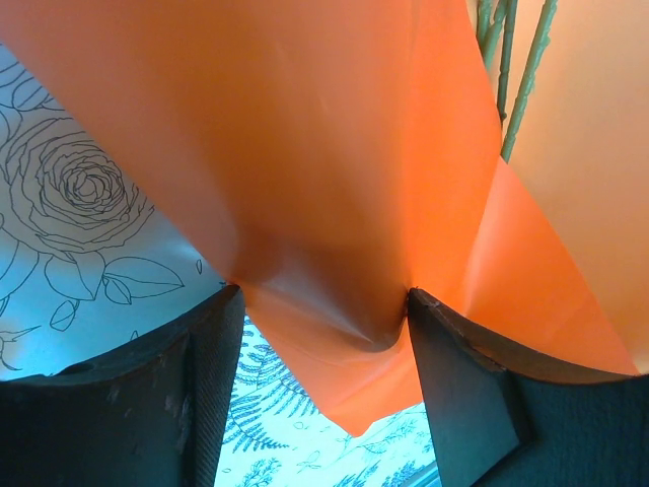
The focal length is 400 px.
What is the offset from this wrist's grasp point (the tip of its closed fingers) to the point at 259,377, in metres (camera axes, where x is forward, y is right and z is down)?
(0.027, -0.029, 0.041)

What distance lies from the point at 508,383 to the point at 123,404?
6.3 cm

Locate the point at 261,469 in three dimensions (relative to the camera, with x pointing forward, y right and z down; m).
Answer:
(0.201, -0.030, 0.115)

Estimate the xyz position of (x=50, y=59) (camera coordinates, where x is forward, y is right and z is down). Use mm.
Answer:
(95, -65, -45)

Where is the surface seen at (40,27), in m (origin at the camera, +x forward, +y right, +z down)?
(0.091, -0.065, -0.050)

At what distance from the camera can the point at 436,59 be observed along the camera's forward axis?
14.1 cm

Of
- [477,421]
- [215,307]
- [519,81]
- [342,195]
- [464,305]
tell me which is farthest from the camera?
[464,305]

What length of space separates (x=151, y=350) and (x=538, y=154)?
0.729 ft

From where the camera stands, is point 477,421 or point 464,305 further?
point 464,305

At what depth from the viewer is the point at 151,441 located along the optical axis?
73 millimetres

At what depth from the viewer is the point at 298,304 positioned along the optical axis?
156mm

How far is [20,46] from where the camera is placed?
9.1 centimetres

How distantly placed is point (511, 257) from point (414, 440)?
0.549ft

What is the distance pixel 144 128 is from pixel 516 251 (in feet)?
0.593

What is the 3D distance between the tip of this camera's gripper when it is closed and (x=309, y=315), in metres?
0.015

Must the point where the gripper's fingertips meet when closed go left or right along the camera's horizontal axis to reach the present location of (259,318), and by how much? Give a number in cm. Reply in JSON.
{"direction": "left", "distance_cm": 2.6}

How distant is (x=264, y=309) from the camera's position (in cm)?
15.6

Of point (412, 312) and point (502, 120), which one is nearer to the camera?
point (412, 312)

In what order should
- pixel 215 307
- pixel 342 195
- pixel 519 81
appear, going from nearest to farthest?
pixel 215 307 < pixel 342 195 < pixel 519 81

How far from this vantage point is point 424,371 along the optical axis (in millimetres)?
122

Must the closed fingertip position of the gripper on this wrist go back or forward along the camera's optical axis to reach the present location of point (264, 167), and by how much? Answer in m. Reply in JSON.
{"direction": "back", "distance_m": 0.020}

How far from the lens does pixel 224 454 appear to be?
0.182 meters

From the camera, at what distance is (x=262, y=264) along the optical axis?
144 mm

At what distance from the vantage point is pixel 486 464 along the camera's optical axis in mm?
75

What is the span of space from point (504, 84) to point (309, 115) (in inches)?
3.92

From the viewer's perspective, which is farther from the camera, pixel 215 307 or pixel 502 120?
pixel 502 120
